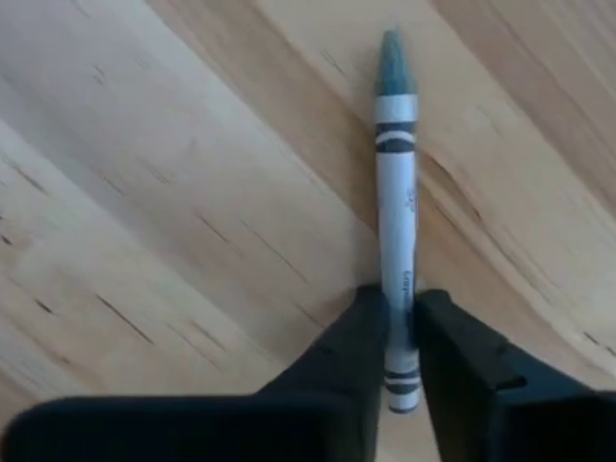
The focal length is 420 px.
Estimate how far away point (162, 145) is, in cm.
9.0
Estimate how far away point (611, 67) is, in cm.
8.2
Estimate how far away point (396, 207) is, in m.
0.084
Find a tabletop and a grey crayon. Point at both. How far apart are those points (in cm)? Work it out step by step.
Tabletop: pixel (107, 195), depth ≈ 9.3 cm
Grey crayon: pixel (393, 195), depth ≈ 8.3 cm
Gap across the image ≈ 6.3 cm
Depth gap = 9.3 - 8.3 = 1.0 cm
Total distance = √(gap across the image² + depth gap²) = √(6.3² + 1.0²) = 6.4 cm
